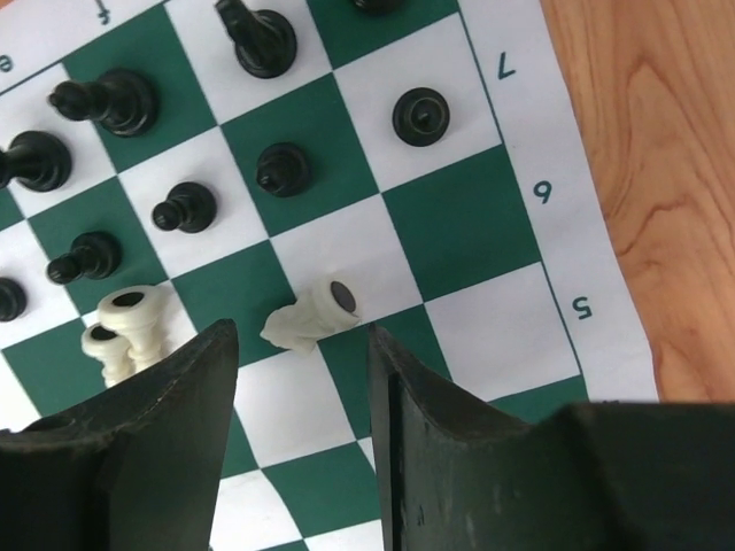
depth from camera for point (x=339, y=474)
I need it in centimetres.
17.6 cm
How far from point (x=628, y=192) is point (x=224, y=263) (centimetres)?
12.2 cm
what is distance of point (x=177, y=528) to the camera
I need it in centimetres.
8.2 cm
